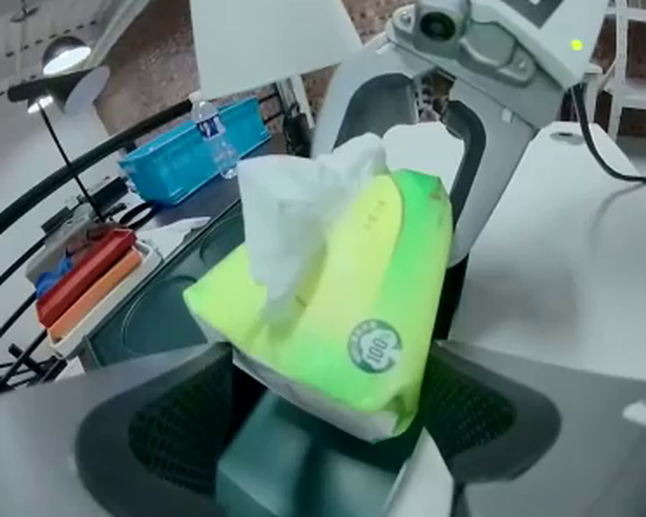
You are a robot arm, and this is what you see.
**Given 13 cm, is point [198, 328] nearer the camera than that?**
No

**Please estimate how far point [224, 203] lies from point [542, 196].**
56.0 cm

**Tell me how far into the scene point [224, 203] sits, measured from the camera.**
52.9 cm

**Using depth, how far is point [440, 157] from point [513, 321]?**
32.9 cm

